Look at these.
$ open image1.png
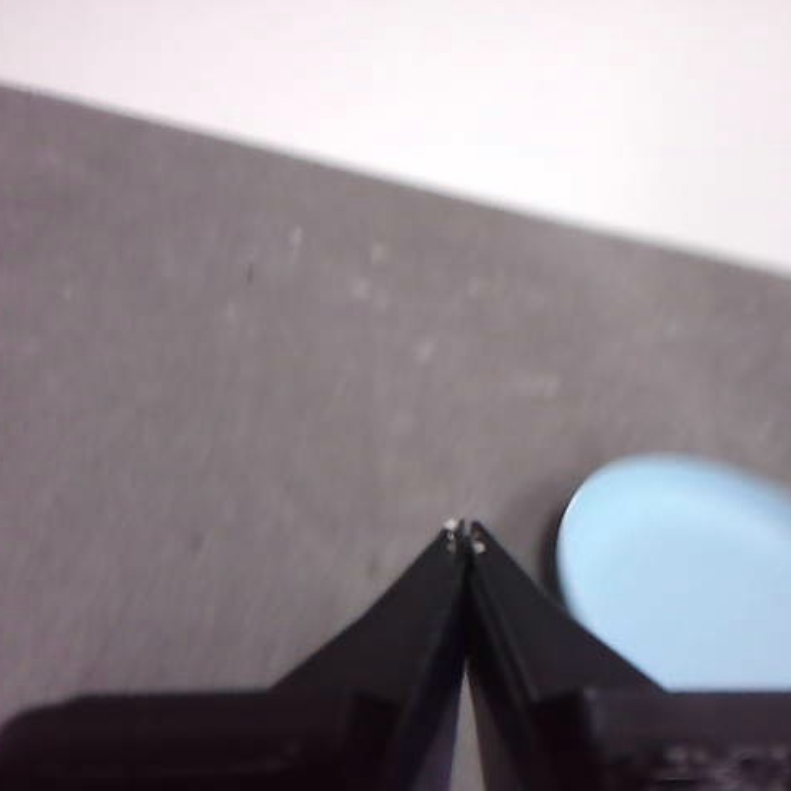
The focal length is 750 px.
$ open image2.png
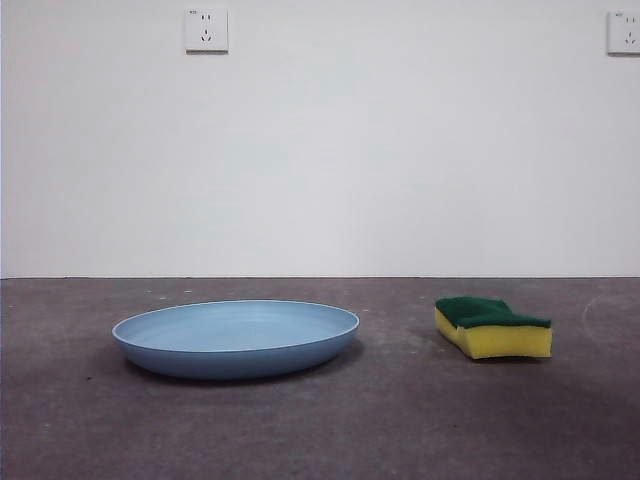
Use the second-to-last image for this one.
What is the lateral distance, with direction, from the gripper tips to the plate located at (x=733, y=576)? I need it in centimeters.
13.7 to the right
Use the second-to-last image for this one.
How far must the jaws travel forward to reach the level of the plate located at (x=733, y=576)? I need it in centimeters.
21.1
